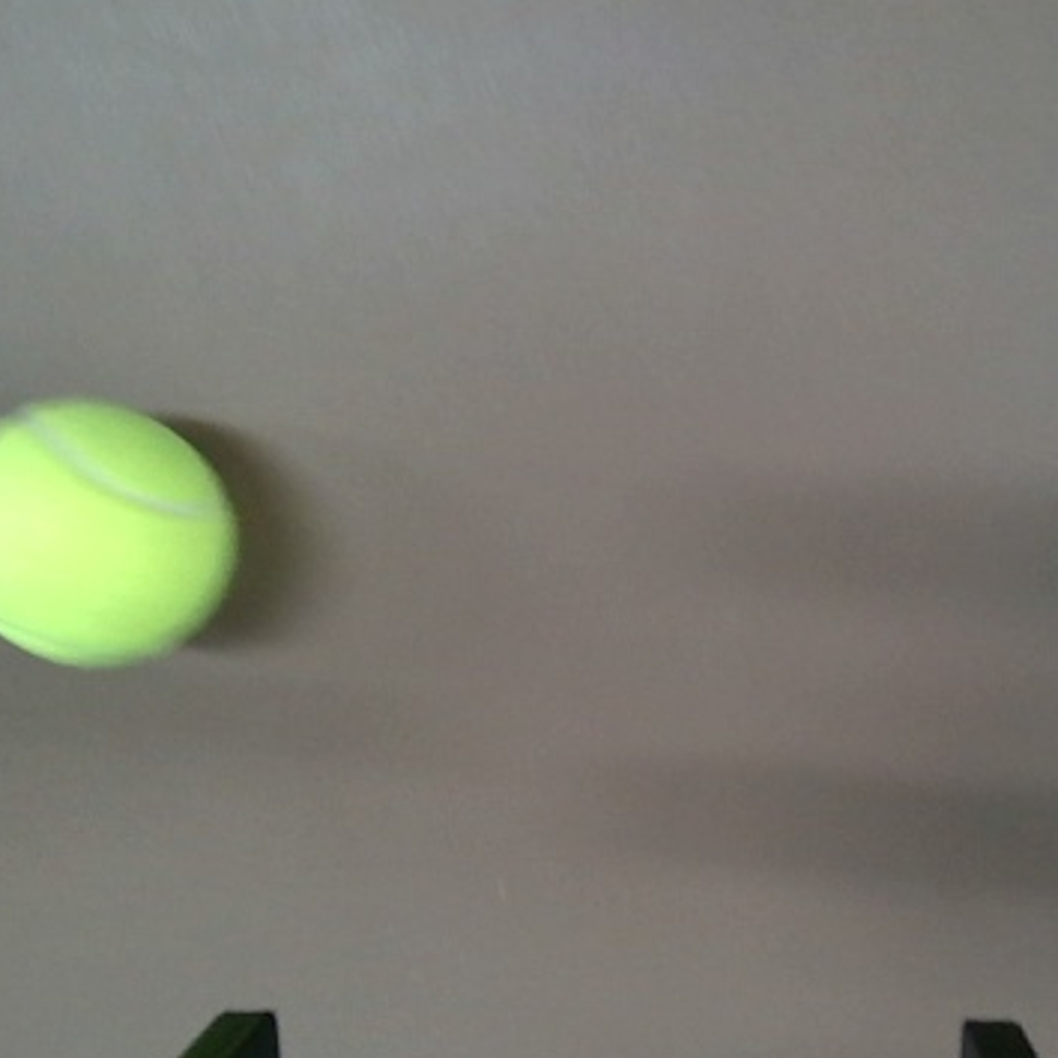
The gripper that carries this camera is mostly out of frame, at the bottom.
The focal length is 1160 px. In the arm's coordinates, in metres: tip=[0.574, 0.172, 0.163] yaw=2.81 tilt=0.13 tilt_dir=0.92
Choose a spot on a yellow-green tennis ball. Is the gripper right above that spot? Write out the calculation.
Yellow-green tennis ball: at (85, 527)
Going straight down, the gripper lands at: (684, 707)
Gap right in the image ≈ -0.143 m
Gap up in the image ≈ 0.054 m
Image right, in the arm's axes = (cos(yaw), sin(yaw)) = (cos(2.81), sin(2.81)) = (-0.946, 0.326)
Image up, in the arm's axes = (-sin(yaw), cos(yaw)) = (-0.326, -0.946)
Move = gap right × image right + gap up × image up = -0.143 × (-0.946, 0.326) + 0.054 × (-0.326, -0.946) = (0.118, -0.098) m
Target = tip + move = (0.574, 0.172) + (0.118, -0.098) = (0.692, 0.074) m
Length of the move = √(0.118² + (-0.098)²) = 0.153 m
Lined up (within 0.02 m)? 0.153 ≥ 0.02, so no
